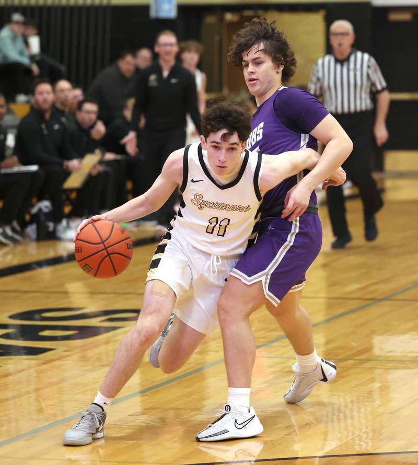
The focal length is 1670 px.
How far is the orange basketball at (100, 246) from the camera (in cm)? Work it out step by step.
Edges: (74, 249), (132, 249)
Real size ≈ 25.1 cm
Apparent size = 132 − 74 = 58 px
Distance = focal length × real size ÷ apparent size = 1670 × 25.1 ÷ 58 = 722.7 cm
